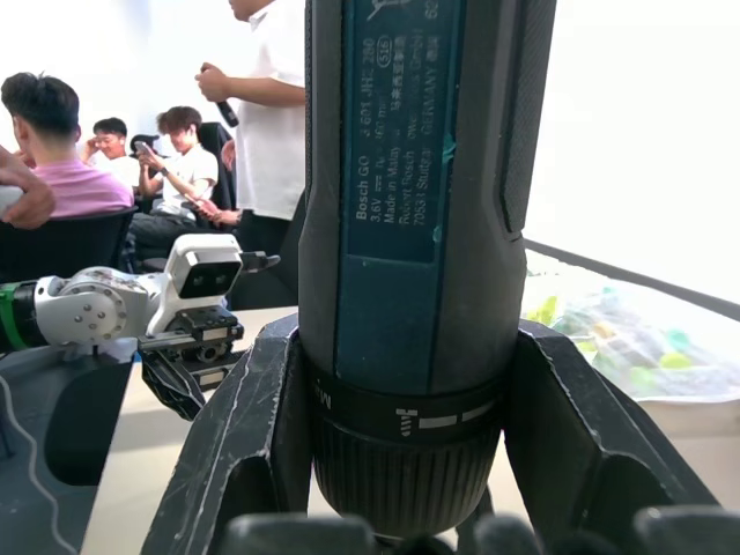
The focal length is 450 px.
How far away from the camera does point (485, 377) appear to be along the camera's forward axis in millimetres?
72

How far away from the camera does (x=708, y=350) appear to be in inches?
19.14

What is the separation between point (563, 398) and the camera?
0.210 ft

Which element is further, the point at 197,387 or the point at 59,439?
the point at 59,439

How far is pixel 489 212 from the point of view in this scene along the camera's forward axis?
6.3 cm

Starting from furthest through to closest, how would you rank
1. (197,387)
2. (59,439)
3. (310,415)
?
1. (59,439)
2. (197,387)
3. (310,415)

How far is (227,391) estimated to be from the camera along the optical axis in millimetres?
66

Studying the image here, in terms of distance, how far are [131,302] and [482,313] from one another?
1.186 ft

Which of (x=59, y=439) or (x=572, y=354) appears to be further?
(x=59, y=439)

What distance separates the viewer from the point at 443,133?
0.059 meters

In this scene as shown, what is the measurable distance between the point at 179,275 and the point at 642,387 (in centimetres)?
41.3

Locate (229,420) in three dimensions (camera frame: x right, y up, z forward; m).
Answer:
(-0.019, -0.020, 0.061)

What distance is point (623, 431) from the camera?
5.9 centimetres

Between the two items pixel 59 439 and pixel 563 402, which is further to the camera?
pixel 59 439

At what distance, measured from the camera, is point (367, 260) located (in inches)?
2.57

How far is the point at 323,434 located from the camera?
0.080 m

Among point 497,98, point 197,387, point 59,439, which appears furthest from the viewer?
point 59,439

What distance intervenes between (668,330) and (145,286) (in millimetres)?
569

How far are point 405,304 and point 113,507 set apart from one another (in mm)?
372

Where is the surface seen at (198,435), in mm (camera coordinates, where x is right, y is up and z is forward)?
(-23, -22, 61)

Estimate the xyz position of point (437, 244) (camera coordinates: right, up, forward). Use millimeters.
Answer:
(9, 4, 63)
